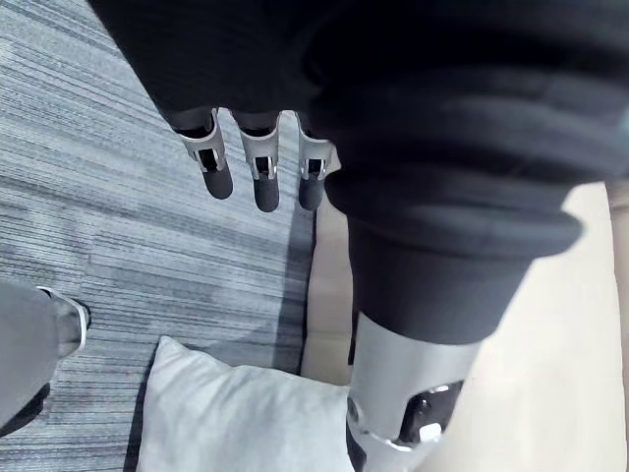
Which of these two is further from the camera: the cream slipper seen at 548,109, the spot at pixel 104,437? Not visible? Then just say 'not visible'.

not visible

